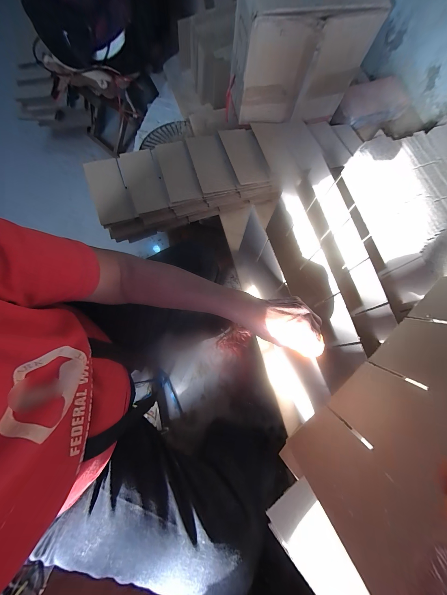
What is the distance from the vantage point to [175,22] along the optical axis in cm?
71.1

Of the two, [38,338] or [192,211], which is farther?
[192,211]

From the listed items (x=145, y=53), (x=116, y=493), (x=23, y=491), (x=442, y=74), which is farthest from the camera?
(x=145, y=53)

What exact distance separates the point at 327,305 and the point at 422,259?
0.188 m

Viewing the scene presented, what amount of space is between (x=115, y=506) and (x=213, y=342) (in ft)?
1.901

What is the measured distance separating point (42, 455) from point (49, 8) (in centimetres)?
110.6

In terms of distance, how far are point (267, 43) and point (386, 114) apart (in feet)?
1.640

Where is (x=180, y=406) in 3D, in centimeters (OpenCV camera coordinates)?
(-15.6, 39.5, 79.7)

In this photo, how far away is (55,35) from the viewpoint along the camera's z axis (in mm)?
675

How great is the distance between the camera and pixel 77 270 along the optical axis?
0.854 ft

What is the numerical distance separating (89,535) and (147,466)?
3.86 inches

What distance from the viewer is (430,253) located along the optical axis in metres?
0.401

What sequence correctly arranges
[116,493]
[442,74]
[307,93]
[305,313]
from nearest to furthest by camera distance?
[305,313] → [116,493] → [307,93] → [442,74]

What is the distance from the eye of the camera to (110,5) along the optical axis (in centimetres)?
61.4

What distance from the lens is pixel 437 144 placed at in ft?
1.594

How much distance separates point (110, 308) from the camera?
64.3 cm

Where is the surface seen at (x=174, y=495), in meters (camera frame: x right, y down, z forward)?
(-0.074, 0.297, 0.331)

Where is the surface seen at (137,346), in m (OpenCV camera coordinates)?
(-0.268, 0.152, 0.692)

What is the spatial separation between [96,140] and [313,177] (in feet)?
3.669

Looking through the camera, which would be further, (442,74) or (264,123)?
(442,74)

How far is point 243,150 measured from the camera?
571 millimetres

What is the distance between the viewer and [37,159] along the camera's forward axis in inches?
41.36
